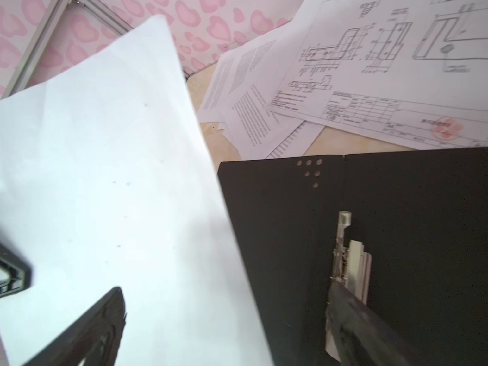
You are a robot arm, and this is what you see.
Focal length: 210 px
| wrist-cam end effector alignment to the sheet at pixel (78, 166) | 104 mm to the left, 25 mm up |
| end effector to the sheet at pixel (78, 166) axial | 79 mm |
